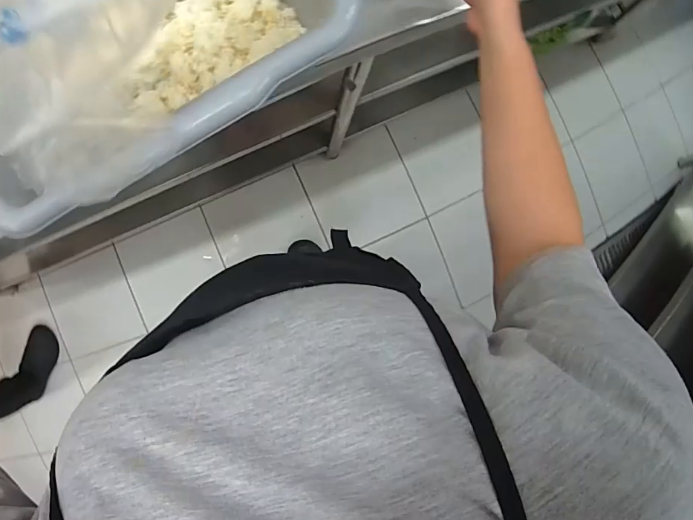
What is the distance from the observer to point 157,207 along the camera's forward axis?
1.250 metres

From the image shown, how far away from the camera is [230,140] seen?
786 millimetres

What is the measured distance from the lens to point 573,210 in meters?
0.325

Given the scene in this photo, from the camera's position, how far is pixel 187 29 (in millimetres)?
399

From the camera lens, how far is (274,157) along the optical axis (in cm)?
121.1

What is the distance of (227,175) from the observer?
1.244m

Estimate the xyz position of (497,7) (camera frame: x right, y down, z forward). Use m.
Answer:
(0.141, -0.199, 0.328)

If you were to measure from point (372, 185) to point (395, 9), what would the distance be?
2.840ft

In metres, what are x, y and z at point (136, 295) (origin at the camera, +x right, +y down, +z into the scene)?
(-0.630, 0.121, 1.284)

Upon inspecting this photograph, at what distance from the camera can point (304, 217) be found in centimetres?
129.8

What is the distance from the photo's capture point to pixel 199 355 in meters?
0.218

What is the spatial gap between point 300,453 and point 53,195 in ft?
0.857

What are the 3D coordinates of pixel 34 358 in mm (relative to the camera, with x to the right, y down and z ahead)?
(-1006, 370, 1245)

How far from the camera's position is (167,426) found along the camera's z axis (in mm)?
186

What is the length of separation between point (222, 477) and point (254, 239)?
1133 mm
